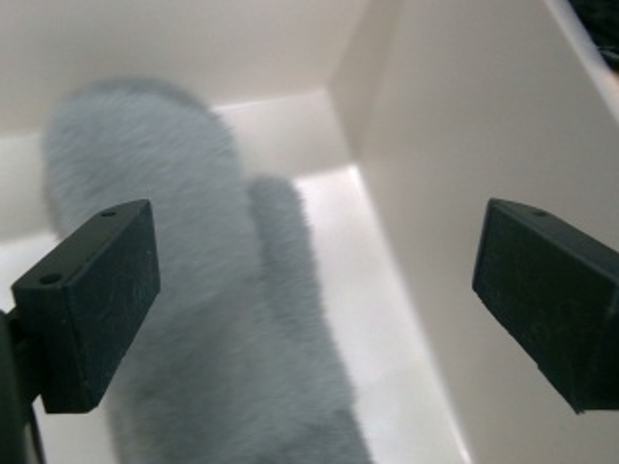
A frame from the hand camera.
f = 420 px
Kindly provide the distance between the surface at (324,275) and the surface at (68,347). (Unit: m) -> Roughly 0.182 m.
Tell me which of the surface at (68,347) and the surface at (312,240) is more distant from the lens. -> The surface at (312,240) is more distant.
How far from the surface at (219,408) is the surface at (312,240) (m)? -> roughly 0.104 m
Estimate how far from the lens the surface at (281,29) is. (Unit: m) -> About 0.240 m from the camera.
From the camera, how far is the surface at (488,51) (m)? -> Maybe 0.192 m.
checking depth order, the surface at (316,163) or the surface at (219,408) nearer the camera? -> The surface at (219,408) is closer.
